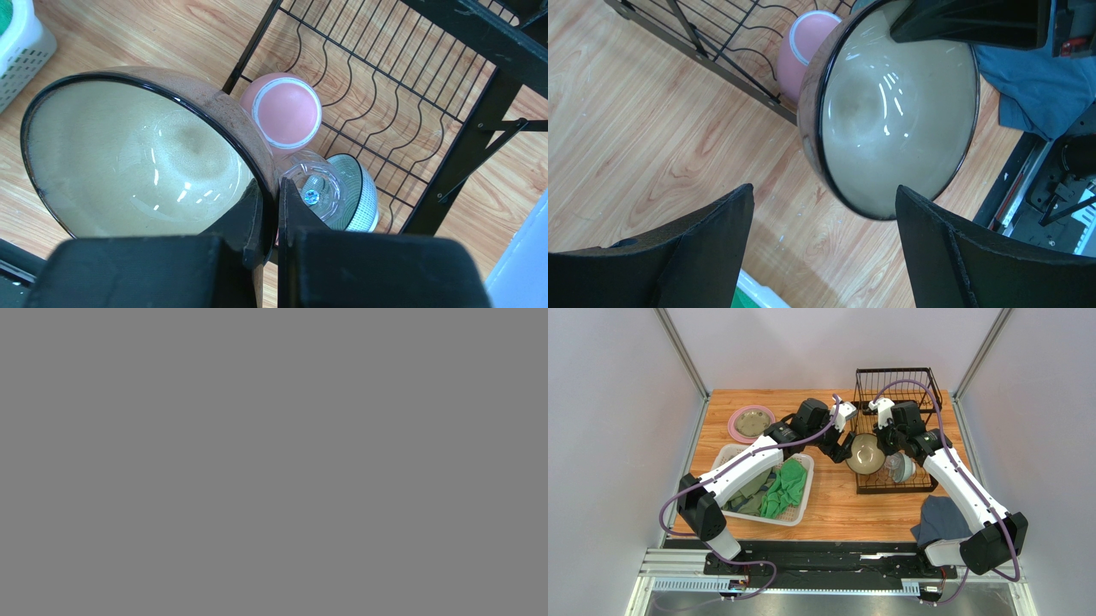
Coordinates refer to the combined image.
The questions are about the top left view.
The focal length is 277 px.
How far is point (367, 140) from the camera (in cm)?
35.5
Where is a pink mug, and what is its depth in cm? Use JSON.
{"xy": [286, 112], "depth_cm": 22.2}
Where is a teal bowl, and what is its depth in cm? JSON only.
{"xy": [360, 192], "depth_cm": 25.6}
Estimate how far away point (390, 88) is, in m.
0.356
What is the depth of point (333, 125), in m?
0.347
